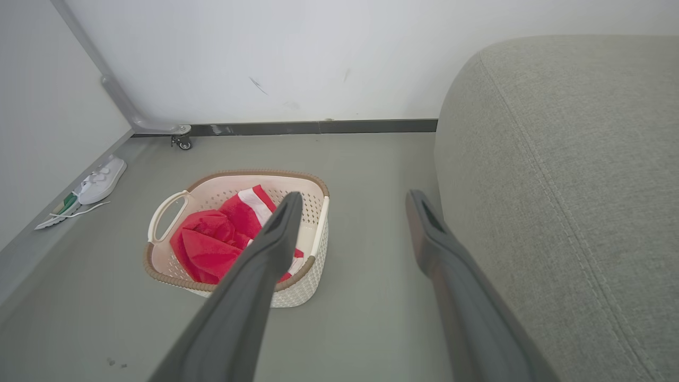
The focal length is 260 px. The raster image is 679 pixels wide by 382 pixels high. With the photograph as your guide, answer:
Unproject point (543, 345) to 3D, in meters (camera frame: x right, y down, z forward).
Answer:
(0.144, 0.110, 0.178)

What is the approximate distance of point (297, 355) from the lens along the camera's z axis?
0.438 meters

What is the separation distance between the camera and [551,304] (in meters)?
0.180

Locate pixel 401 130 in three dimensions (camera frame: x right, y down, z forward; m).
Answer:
(0.191, -0.179, 0.801)

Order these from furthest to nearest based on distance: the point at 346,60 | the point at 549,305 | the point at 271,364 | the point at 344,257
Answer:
the point at 346,60 → the point at 344,257 → the point at 271,364 → the point at 549,305

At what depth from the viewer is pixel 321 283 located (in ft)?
1.702

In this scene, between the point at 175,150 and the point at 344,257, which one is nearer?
the point at 344,257

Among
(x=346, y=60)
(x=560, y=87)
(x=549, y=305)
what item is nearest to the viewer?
(x=549, y=305)

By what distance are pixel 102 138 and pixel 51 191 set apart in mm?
198

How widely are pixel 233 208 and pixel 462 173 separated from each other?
41.7 cm

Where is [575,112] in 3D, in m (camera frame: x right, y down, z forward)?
(0.217, -0.070, 0.234)

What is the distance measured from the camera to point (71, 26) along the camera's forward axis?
24.97 inches

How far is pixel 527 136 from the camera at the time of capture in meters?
0.248

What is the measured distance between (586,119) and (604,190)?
0.081 m

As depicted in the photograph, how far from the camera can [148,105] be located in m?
0.834

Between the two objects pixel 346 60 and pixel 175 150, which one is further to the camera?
pixel 175 150

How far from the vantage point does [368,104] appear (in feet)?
2.460

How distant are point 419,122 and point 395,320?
548 millimetres

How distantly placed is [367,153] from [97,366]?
29.30 inches

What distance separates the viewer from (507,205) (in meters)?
0.243

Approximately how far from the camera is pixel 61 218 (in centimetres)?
67.8

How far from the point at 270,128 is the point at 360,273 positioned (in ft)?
1.835
